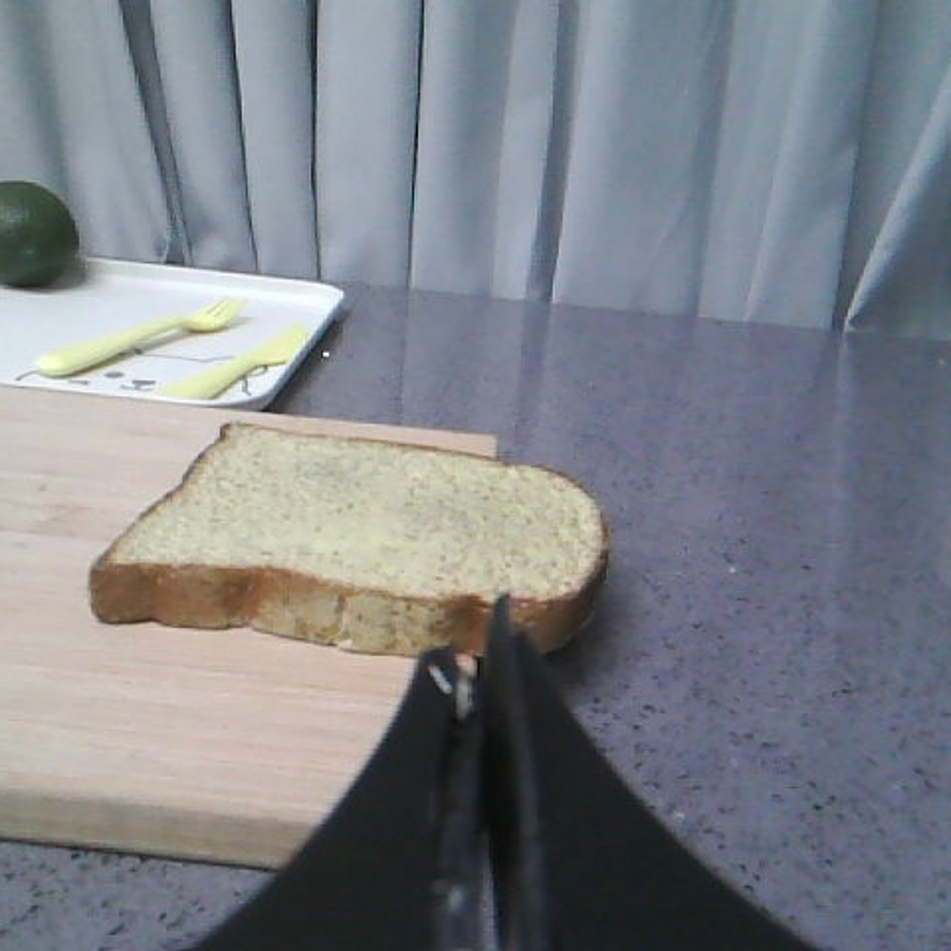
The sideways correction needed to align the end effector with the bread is 0.032 meters left.
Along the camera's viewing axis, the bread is 0.290 meters out.
